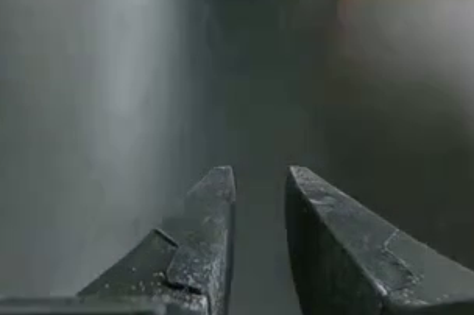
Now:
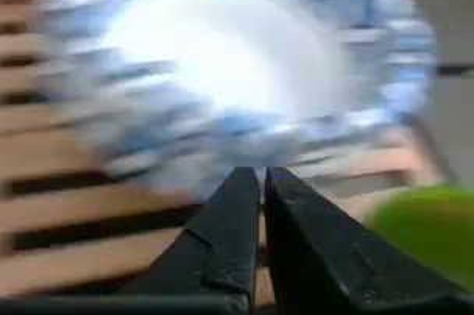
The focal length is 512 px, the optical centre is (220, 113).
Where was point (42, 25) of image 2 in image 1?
out of view
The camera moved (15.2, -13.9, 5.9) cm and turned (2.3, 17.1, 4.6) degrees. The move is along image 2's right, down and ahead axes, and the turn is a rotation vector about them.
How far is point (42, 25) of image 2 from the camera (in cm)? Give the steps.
In image 1: out of view, so can't triangulate
Depth by eye ≈ 22.3 cm
